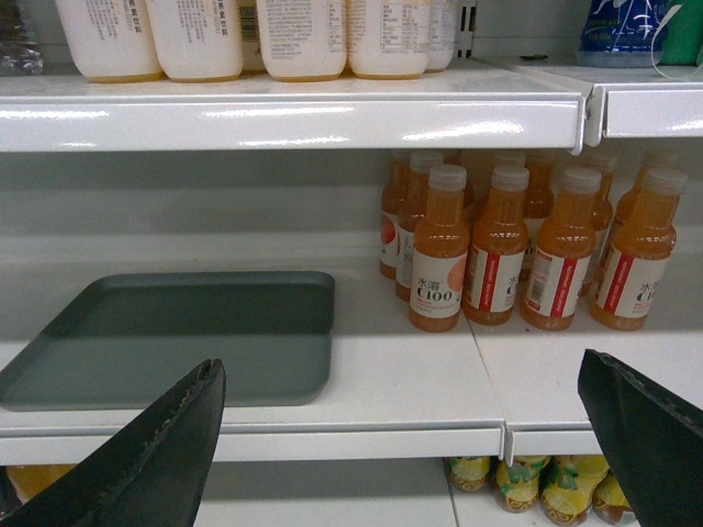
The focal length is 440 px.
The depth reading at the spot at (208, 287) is 25.0 in.
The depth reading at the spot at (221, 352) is 19.9 in.
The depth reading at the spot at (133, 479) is 2.6 in.
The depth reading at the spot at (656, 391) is 3.4 in.
